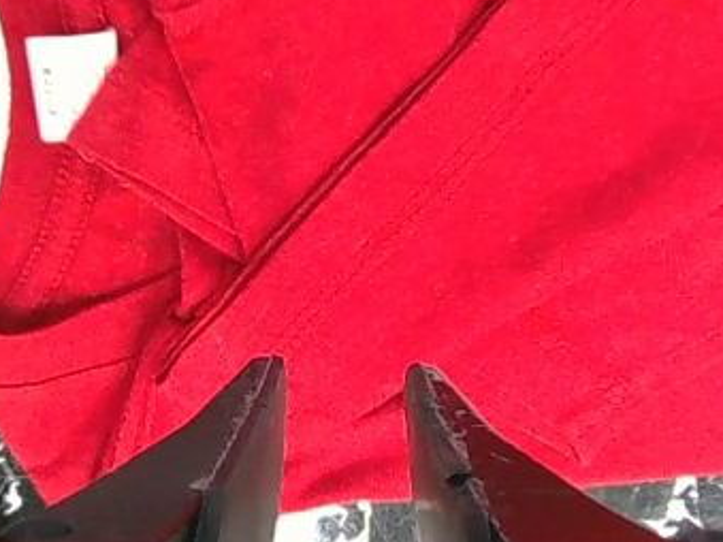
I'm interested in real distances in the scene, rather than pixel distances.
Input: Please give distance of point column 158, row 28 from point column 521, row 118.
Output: 9.5 cm
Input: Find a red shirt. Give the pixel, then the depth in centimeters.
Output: column 566, row 124, 22.3 cm
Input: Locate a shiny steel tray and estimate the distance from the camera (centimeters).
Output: Not in view
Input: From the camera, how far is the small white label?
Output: 19.9 cm
